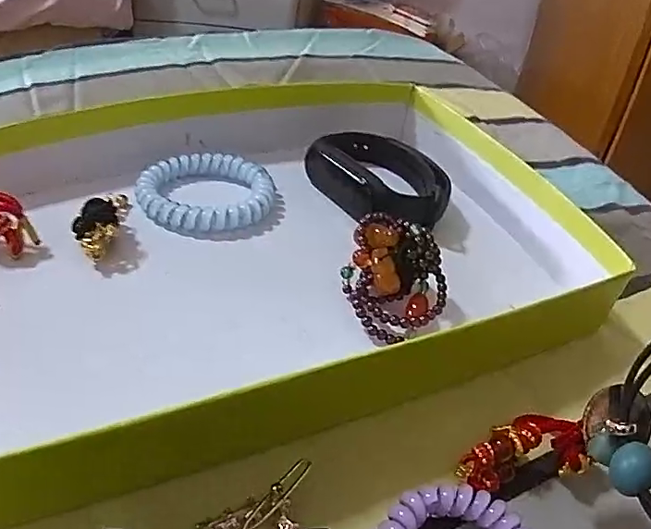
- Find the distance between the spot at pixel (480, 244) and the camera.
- 9.3 inches
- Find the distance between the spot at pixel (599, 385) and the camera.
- 7.4 inches
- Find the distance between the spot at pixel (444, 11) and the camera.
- 60.3 inches
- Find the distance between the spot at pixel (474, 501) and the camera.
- 5.3 inches
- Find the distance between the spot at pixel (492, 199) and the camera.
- 10.1 inches
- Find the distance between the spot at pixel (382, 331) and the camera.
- 6.9 inches
